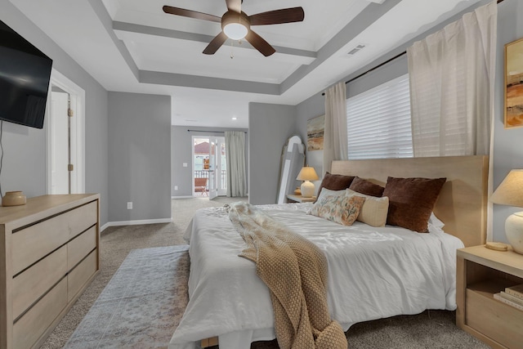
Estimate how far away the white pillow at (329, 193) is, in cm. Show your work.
Edge pixels: (317, 198), (346, 190)
Real size ≈ 34.9 cm
Apparent size = √((346 − 317)² + (198 − 190)²) = 30 px
Focal length ≈ 240 px
Distance = focal length × real size / apparent size = 240 × 34.9 / 30 = 279.2 cm
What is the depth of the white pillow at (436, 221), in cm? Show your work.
Edge pixels: (429, 217), (444, 225)
Real size ≈ 14.4 cm
Apparent size = √((444 − 429)² + (225 − 217)²) = 17 px
Distance = focal length × real size / apparent size = 240 × 14.4 / 17 = 203.3 cm
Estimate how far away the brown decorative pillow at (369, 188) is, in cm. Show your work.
Edge pixels: (351, 182), (383, 192)
Real size ≈ 35.2 cm
Apparent size = √((383 − 351)² + (192 − 182)²) = 34 px
Distance = focal length × real size / apparent size = 240 × 35.2 / 34 = 248.5 cm
